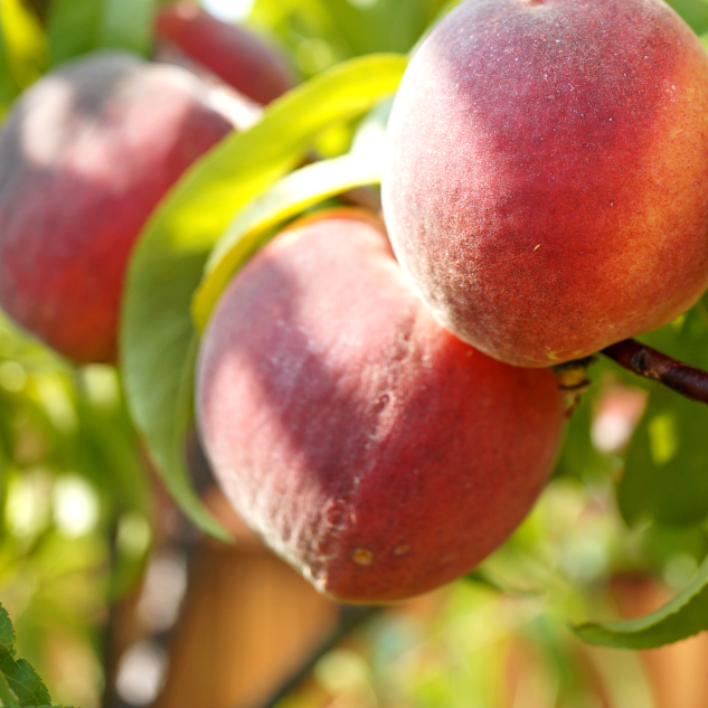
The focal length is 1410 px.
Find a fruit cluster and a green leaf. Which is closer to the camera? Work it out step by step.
Fruit cluster: at (409, 302), depth: about 25.7 cm
Green leaf: at (194, 244), depth: about 30.8 cm
Compare the depths: 25.7 < 30.8
Closer to the camera: fruit cluster
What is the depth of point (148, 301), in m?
0.31
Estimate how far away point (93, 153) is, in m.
0.33
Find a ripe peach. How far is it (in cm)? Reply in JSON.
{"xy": [557, 164], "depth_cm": 21.5}
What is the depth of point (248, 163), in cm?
29.7
